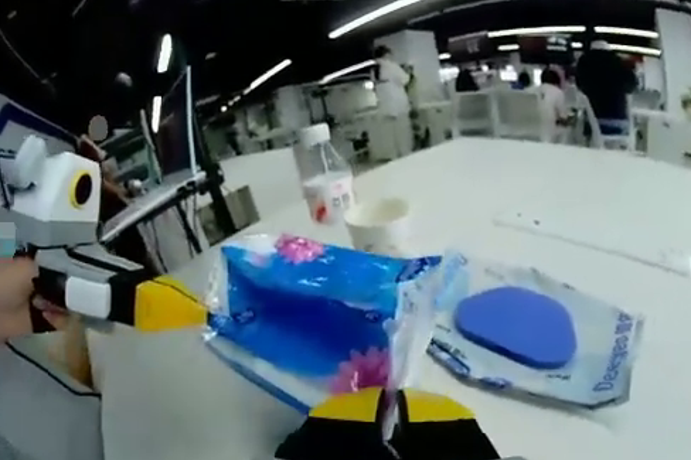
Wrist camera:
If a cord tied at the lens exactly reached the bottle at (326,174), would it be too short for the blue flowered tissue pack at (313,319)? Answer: no
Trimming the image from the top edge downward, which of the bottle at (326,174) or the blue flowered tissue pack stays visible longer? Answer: the blue flowered tissue pack
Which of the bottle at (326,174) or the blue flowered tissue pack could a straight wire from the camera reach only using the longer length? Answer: the bottle
